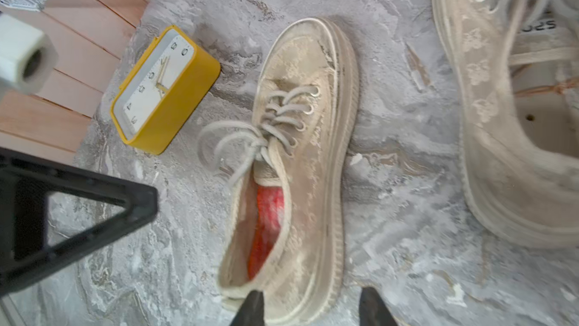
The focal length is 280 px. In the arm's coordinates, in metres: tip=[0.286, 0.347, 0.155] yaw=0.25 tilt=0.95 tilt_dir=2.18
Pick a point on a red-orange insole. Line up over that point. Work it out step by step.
Red-orange insole: at (269, 228)
Where the gripper would land: (399, 288)
Offset right in the picture ≈ -0.080 m
Offset up in the picture ≈ 0.038 m
Picture right, in the arm's axes = (cos(yaw), sin(yaw)) = (cos(0.25), sin(0.25)) = (0.969, 0.247)
Picture up, in the arm's axes = (-sin(yaw), cos(yaw)) = (-0.247, 0.969)
Move = offset right × picture right + offset up × picture up = -0.080 × (0.969, 0.247) + 0.038 × (-0.247, 0.969) = (-0.087, 0.017) m
Target = tip + move = (0.286, 0.347) + (-0.087, 0.017) = (0.199, 0.364) m
Length of the move = √((-0.087)² + 0.017²) = 0.089 m
Lined up before the move (within 0.02 m)? 0.089 ≥ 0.02, so no
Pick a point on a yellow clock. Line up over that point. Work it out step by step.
Yellow clock: at (165, 91)
Where the gripper would land: (399, 288)
Offset right in the picture ≈ -0.265 m
Offset up in the picture ≈ 0.208 m
Picture right, in the arm's axes = (cos(yaw), sin(yaw)) = (cos(0.25), sin(0.25)) = (0.969, 0.247)
Picture up, in the arm's axes = (-sin(yaw), cos(yaw)) = (-0.247, 0.969)
Move = offset right × picture right + offset up × picture up = -0.265 × (0.969, 0.247) + 0.208 × (-0.247, 0.969) = (-0.308, 0.136) m
Target = tip + move = (0.286, 0.347) + (-0.308, 0.136) = (-0.022, 0.483) m
Length of the move = √((-0.308)² + 0.136²) = 0.337 m
Lined up before the move (within 0.02 m)? 0.337 ≥ 0.02, so no
